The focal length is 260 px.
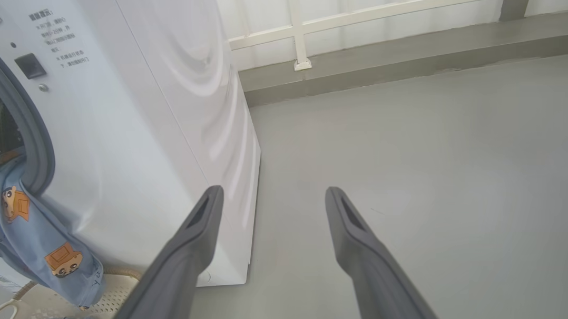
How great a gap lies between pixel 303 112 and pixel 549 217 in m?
0.715

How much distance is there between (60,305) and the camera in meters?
0.446

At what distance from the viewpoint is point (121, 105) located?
240 millimetres

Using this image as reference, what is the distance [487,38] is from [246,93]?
942 millimetres

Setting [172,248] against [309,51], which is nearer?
[172,248]

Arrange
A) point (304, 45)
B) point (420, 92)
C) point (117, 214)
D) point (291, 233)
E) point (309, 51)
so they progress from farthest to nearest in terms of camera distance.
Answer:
1. point (309, 51)
2. point (304, 45)
3. point (420, 92)
4. point (291, 233)
5. point (117, 214)

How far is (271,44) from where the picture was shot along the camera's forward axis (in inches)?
45.69

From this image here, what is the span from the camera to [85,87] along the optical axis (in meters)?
0.228

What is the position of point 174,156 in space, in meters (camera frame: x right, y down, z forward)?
(-0.129, -0.004, 0.297)

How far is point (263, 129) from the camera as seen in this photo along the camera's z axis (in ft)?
3.103

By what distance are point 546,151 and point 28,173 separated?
3.344ft

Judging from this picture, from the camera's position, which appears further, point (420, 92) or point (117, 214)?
point (420, 92)

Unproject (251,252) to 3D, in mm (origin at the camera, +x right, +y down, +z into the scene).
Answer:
(-73, 206, 561)

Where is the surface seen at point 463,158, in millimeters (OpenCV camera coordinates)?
(443, -2, 664)

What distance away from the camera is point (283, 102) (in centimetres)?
108.5

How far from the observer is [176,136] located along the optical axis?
30.6 cm

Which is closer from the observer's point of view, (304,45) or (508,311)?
(508,311)

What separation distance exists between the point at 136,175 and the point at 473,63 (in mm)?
1173

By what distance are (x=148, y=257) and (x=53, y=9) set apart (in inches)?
14.32

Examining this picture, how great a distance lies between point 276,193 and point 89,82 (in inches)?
20.20

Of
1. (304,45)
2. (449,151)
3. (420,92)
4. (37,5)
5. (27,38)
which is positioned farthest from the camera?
(304,45)

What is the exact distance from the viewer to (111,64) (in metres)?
0.219

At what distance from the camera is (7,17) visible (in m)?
0.204
